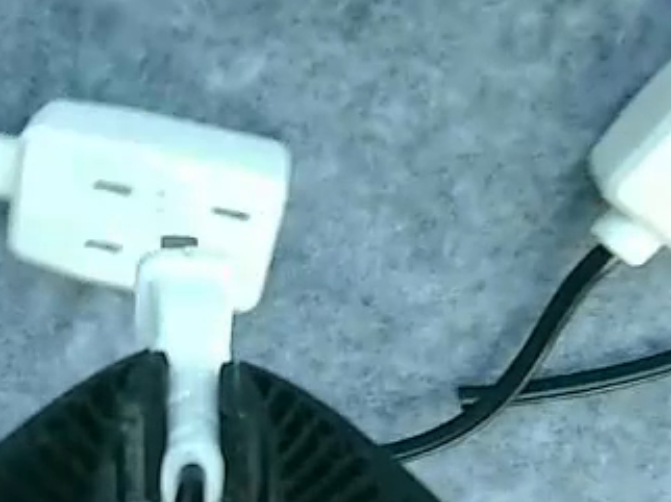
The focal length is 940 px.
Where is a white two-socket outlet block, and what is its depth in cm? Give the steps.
Pixel: (107, 184)
Edges: (112, 286), (147, 113)
Size in the image = sqrt((147 - 112)^2 + (286 - 113)^2) = 177 px
Physical size ≈ 3.4 cm
Distance = focal length * physical size / size in the image = 940 * 3.4 / 177 = 18.1 cm
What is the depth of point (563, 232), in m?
0.192
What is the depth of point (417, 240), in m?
0.194
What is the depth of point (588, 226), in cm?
19.1
